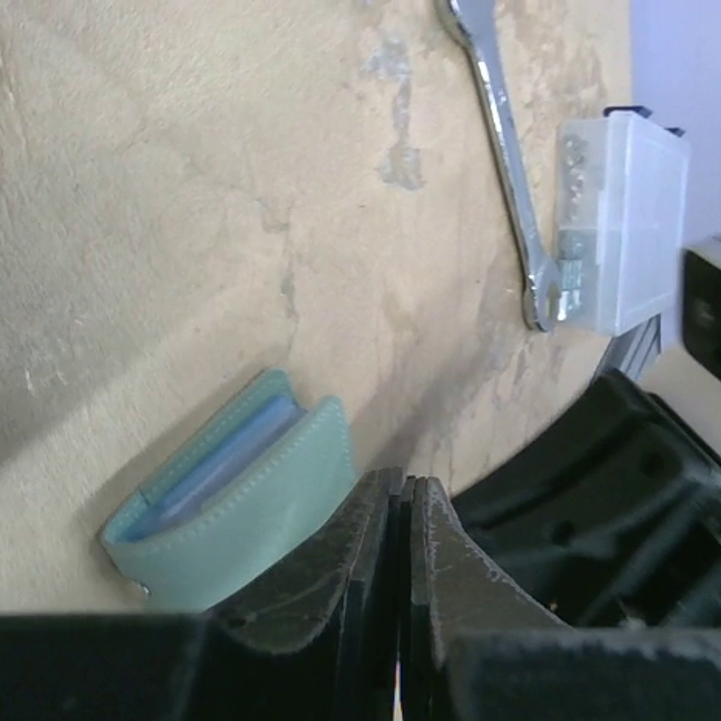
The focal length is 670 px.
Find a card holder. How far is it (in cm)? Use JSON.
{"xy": [194, 560], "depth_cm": 17.1}
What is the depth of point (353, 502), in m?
0.118
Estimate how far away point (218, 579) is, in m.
0.179
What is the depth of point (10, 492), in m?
0.146
